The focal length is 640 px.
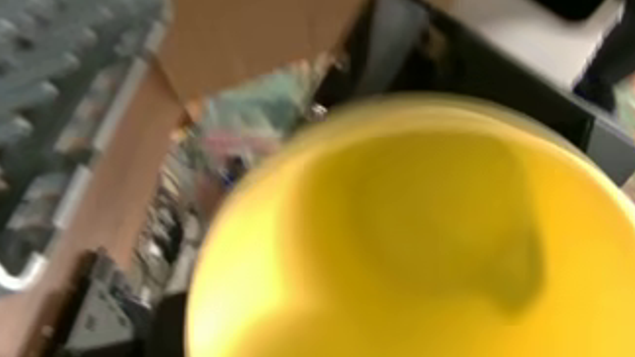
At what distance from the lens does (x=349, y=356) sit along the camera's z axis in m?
0.15

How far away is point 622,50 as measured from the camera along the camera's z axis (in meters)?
0.28

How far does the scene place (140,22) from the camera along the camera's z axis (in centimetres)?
66.0

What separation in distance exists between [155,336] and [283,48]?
555 millimetres

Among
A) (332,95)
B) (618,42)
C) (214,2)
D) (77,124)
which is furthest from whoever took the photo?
(214,2)

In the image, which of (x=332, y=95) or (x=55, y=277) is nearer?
(x=332, y=95)

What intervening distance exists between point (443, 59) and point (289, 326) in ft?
0.36

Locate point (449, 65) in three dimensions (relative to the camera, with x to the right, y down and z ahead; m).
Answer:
(0.043, -0.037, 0.210)

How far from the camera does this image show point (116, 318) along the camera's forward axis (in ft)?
1.86

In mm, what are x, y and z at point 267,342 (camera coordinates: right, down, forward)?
(-11, 35, 137)

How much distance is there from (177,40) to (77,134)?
438 mm

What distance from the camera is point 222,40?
0.91 m

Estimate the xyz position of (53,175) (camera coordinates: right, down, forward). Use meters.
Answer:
(-0.190, -0.002, 0.454)

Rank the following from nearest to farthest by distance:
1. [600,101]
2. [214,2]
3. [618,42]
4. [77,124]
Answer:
[618,42] → [600,101] → [77,124] → [214,2]

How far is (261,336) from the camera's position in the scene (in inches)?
5.34

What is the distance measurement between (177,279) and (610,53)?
2.17 metres

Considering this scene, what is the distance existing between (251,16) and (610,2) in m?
0.73

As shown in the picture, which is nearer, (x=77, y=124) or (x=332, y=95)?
(x=332, y=95)

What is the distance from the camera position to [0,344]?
462 millimetres

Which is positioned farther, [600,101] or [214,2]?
[214,2]

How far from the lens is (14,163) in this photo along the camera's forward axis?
475mm

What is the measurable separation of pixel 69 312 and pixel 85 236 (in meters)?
0.09

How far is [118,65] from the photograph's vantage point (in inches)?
23.09
